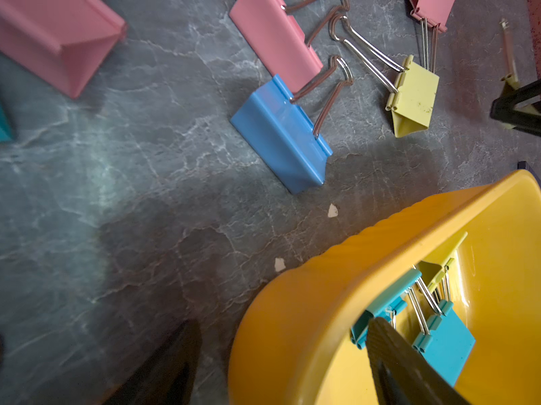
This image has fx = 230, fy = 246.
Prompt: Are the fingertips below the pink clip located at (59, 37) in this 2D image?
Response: Yes.

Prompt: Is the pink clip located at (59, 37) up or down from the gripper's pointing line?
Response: Go up.

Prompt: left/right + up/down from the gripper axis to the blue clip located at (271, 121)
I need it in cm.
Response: It's 0.6 cm left and 7.2 cm up.

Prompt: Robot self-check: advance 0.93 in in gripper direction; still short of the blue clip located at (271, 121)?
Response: yes

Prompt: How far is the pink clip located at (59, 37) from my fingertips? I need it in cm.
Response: My estimate: 11.9 cm.

